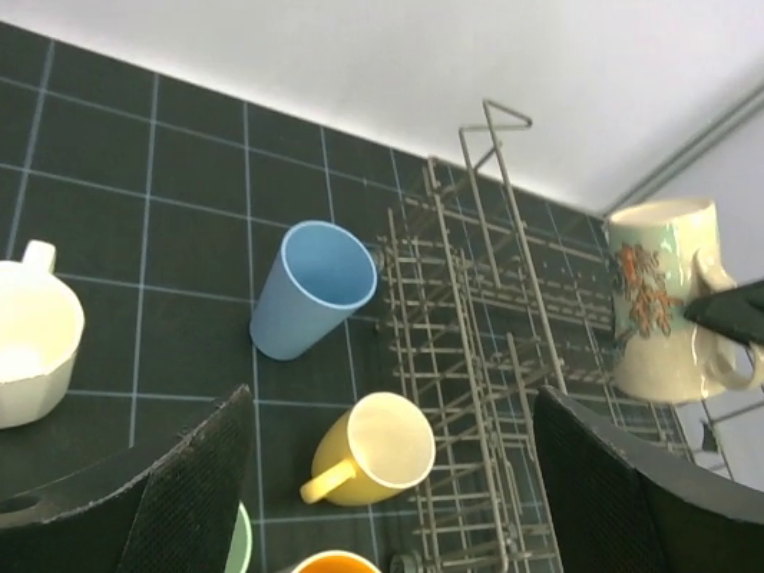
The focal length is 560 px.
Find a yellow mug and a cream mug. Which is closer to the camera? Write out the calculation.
Yellow mug: pixel (377, 451), depth ≈ 50.3 cm
Cream mug: pixel (664, 242), depth ≈ 39.1 cm
Compare the depths: 39.1 < 50.3
Answer: cream mug
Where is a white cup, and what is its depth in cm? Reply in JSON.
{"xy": [13, 318], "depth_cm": 34.2}
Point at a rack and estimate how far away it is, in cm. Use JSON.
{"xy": [495, 318], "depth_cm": 75.1}
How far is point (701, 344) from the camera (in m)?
0.40
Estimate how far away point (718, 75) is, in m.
0.83
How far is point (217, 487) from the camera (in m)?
0.11
